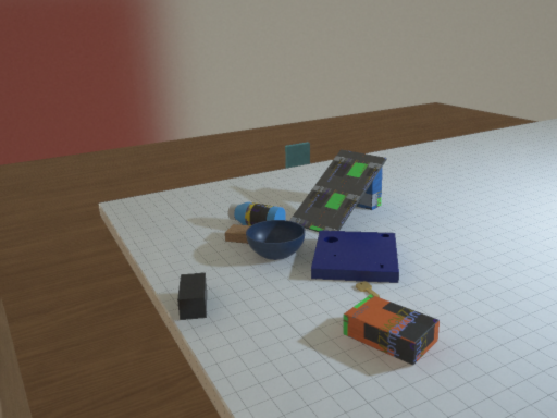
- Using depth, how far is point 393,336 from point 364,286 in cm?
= 15
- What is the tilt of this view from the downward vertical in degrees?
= 69
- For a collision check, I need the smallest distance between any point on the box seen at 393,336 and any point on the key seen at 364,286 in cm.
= 4
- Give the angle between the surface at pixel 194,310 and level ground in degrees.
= 90
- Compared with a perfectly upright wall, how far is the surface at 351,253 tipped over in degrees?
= 90
